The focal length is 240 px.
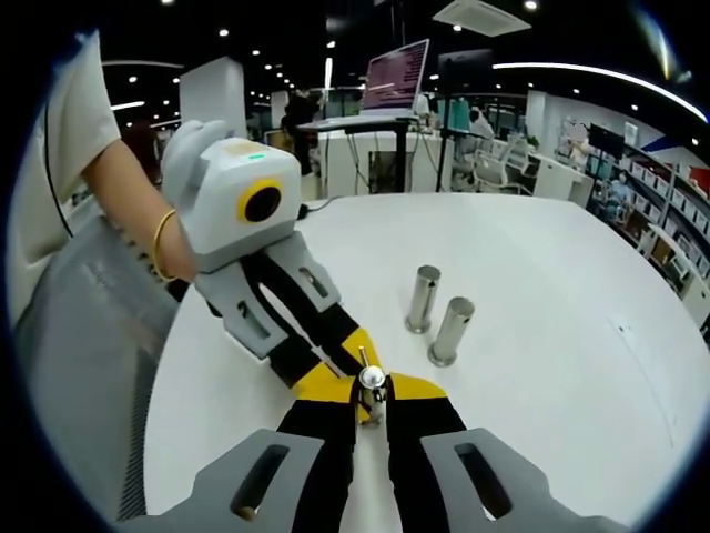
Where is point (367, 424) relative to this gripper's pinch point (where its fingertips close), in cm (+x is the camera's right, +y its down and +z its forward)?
(-0.3, 5.0, 2.0)

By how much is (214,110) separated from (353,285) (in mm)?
4214

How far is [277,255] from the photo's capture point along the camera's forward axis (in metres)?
0.151

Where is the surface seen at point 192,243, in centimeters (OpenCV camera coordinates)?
(-9.2, -1.5, 10.0)

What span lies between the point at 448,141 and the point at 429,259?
183.1 centimetres

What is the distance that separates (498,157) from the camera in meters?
2.057

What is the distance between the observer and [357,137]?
166.0 centimetres

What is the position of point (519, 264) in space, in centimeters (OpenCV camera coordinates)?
(23.5, -1.0, 30.5)

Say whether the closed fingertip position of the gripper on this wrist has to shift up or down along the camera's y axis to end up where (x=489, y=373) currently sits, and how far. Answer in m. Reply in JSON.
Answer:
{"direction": "down", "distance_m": 0.029}

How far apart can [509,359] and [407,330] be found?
0.351 ft

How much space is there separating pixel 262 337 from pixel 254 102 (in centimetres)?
568.2

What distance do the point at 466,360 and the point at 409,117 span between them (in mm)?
547

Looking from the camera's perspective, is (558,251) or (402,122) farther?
(402,122)

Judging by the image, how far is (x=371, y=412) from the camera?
0.123m

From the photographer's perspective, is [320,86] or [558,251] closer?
[558,251]

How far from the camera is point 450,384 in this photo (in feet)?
0.558

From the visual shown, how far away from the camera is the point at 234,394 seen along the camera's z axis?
15.6 cm

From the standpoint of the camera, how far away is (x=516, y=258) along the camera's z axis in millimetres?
317

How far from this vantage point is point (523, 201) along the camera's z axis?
1.791 ft

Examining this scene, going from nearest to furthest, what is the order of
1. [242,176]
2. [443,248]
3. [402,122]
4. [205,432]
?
[242,176]
[205,432]
[443,248]
[402,122]

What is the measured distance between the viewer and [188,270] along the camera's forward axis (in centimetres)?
13.6

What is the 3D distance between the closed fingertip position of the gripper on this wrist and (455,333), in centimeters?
7.3

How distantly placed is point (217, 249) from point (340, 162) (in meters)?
1.872

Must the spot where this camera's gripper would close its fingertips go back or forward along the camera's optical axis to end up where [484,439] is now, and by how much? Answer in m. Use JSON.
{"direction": "back", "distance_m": 0.074}

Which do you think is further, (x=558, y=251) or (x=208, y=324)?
(x=558, y=251)

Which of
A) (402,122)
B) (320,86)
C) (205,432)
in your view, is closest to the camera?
(205,432)

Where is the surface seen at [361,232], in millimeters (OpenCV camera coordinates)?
(-8, -62, 371)
